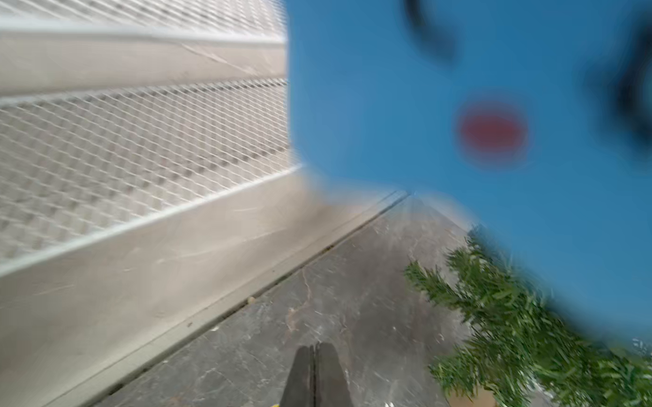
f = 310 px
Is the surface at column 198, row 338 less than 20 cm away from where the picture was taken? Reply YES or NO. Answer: NO
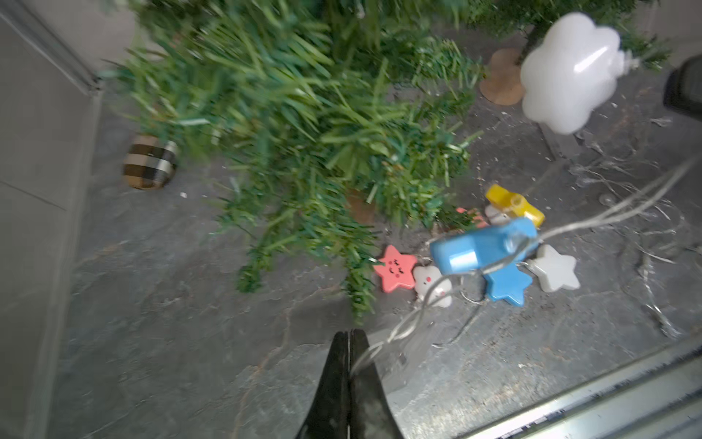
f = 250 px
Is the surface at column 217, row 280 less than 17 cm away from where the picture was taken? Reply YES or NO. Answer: NO
